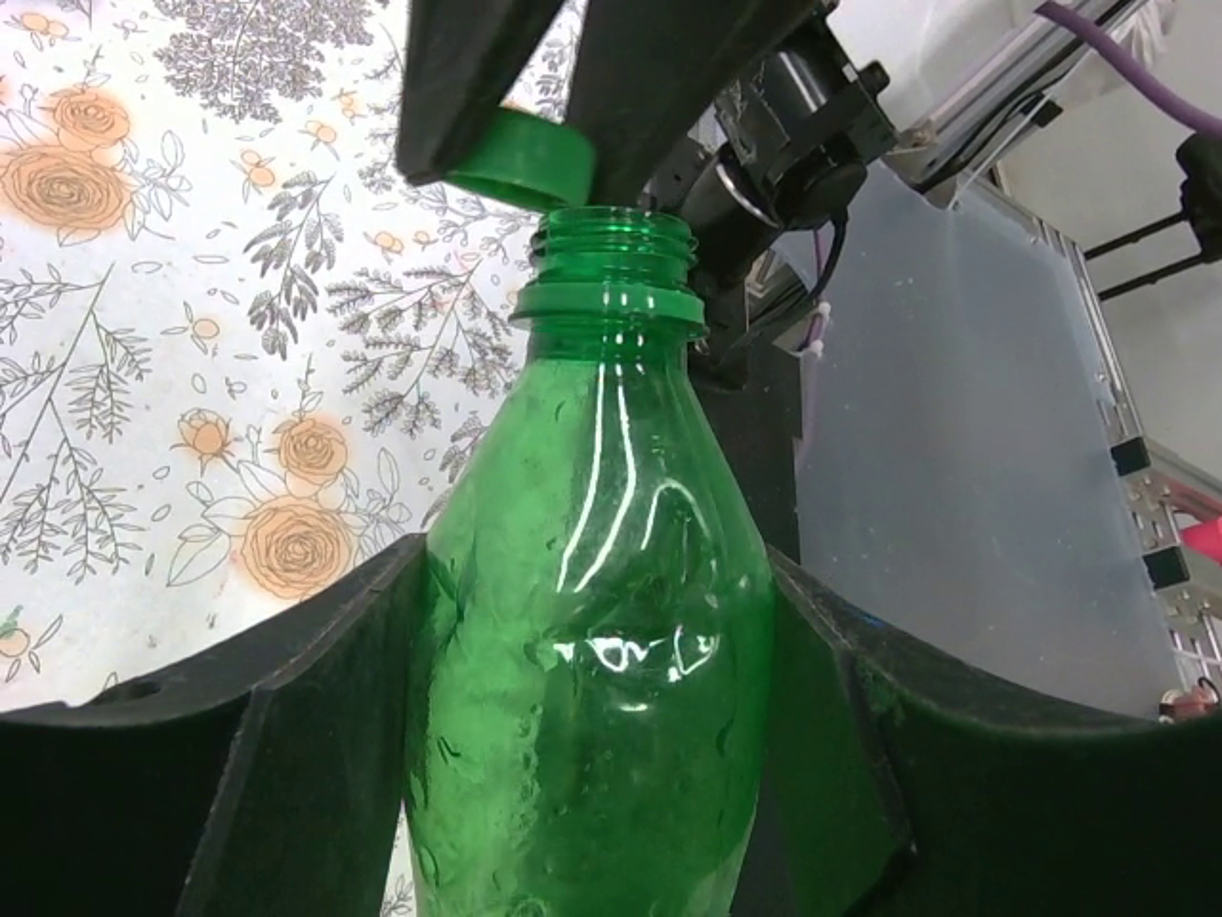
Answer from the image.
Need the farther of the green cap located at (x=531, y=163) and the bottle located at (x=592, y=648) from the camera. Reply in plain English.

Looking at the green cap located at (x=531, y=163) and the bottle located at (x=592, y=648), the one further back is the green cap.

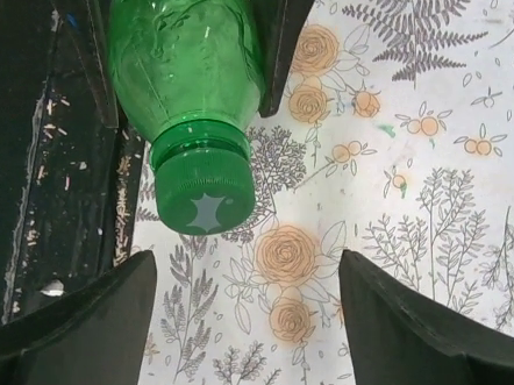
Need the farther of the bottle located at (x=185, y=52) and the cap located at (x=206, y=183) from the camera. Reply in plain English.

Looking at the bottle located at (x=185, y=52) and the cap located at (x=206, y=183), the one further back is the bottle.

